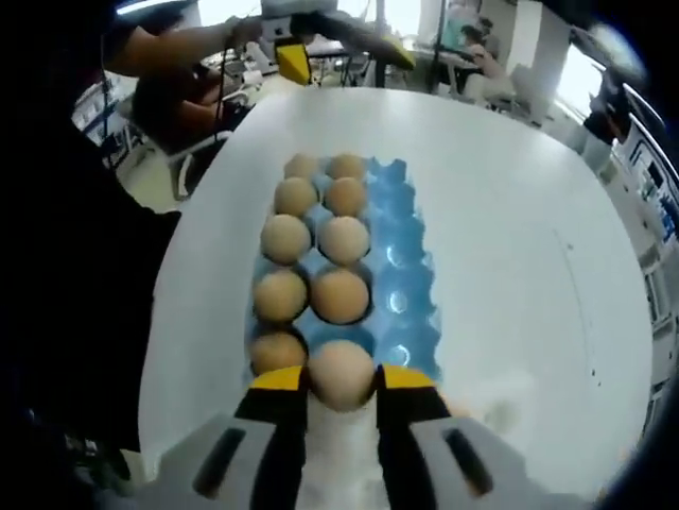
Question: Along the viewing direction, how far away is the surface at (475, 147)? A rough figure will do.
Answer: 31 cm.

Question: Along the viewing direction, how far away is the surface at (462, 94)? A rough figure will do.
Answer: 137 cm.

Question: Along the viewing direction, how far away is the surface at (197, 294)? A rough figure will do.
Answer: 19 cm.

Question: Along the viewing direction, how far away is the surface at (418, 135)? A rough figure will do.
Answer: 32 cm.

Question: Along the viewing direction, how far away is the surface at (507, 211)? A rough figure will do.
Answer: 24 cm.

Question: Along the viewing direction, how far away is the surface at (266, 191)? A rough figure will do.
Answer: 26 cm.

